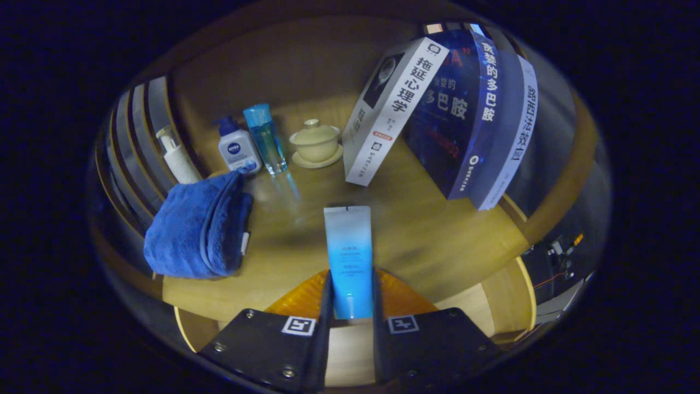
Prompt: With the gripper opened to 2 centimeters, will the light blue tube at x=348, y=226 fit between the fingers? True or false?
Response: false

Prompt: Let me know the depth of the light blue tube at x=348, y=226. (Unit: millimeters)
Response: 140 millimeters

